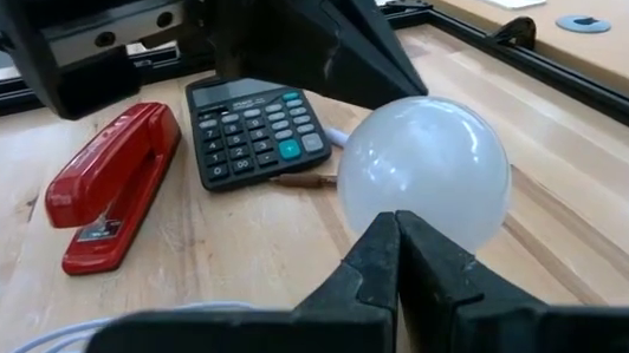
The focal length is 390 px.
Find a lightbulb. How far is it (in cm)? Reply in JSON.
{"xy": [425, 167], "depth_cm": 12.2}
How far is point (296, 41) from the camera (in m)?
0.149
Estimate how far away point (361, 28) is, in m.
0.149
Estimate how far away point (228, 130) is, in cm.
36.9
